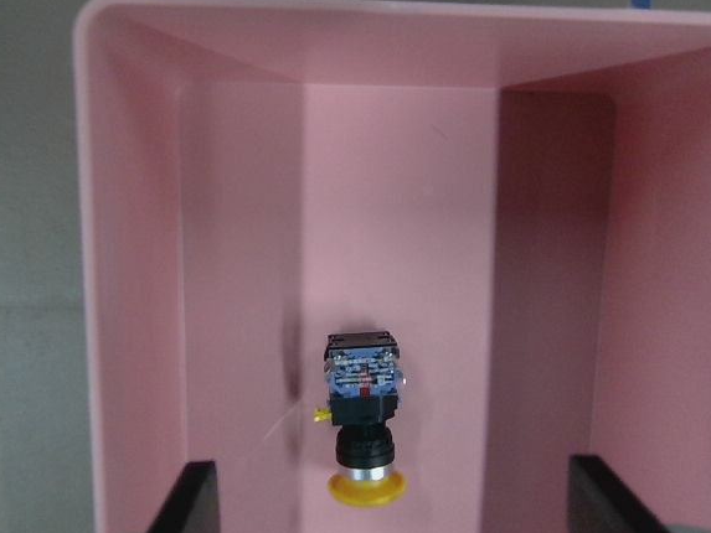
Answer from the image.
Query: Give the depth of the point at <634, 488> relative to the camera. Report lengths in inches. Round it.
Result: 11
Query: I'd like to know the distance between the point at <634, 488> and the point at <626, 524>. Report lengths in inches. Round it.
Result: 8
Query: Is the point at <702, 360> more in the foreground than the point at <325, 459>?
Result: Yes
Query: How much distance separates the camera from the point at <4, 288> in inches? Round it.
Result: 11
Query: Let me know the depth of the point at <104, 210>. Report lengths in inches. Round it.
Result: 8
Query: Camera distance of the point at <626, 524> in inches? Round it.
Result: 5
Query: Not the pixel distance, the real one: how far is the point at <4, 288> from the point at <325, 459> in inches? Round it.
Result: 7
